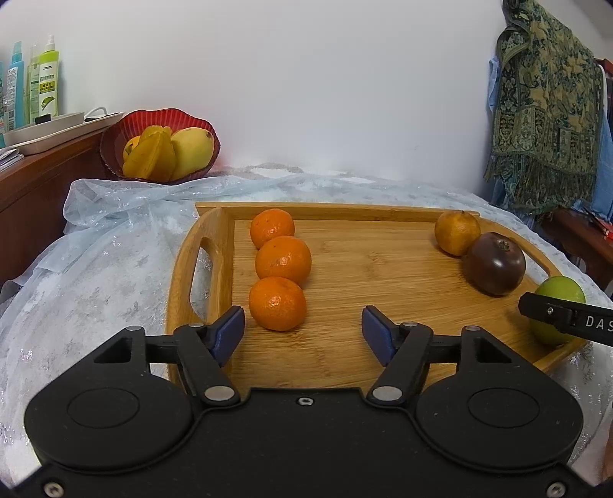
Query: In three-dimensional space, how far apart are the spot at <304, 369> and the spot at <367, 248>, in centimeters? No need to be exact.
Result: 15 cm
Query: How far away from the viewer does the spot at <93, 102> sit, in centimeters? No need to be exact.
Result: 47 cm
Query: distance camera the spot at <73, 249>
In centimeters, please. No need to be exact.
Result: 23 cm
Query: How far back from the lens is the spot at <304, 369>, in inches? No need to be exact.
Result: 6 in
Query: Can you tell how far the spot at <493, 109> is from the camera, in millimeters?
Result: 589 mm
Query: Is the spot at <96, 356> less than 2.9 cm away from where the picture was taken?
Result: no
